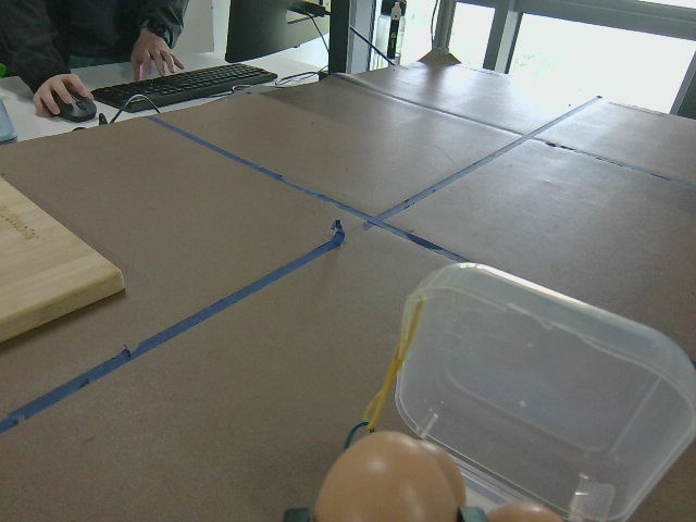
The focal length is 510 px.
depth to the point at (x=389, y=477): 0.141 m
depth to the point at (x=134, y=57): 1.160 m
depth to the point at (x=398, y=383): 0.226 m
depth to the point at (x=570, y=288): 0.437 m
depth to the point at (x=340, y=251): 0.454 m
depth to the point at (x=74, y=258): 0.376 m
